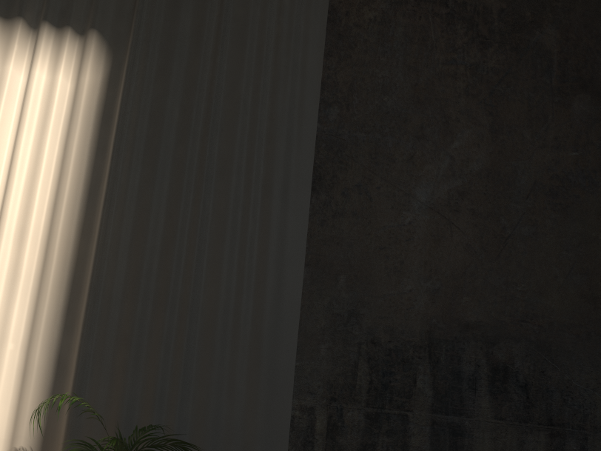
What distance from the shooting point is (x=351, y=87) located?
5989mm

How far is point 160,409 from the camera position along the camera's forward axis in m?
4.66

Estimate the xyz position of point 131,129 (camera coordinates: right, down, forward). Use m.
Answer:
(-1.37, -0.76, 5.37)

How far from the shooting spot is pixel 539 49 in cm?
644

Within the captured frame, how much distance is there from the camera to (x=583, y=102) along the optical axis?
633 cm

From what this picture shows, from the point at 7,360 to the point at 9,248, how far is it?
0.85 m

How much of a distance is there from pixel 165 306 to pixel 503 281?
287 cm

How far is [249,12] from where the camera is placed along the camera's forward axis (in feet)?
19.2

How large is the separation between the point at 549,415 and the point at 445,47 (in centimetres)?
344

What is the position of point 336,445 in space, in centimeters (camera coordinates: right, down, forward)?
(28, 172, 494)

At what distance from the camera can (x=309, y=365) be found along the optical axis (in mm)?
5109

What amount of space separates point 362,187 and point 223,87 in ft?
4.75

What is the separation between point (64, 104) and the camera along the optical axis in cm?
538

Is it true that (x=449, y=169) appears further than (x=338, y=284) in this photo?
Yes

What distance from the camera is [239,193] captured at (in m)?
5.32

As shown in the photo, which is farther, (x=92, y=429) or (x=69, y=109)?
(x=69, y=109)

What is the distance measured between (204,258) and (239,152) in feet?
3.10

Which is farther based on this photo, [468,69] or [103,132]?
[468,69]

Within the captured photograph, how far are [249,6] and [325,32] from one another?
27.2 inches

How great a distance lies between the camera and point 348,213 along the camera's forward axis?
559 centimetres

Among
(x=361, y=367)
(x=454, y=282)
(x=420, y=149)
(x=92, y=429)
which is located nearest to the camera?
(x=92, y=429)

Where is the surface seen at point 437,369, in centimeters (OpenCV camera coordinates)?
(113, 119, 526)

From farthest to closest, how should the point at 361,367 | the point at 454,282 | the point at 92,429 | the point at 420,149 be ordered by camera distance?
the point at 420,149
the point at 454,282
the point at 361,367
the point at 92,429
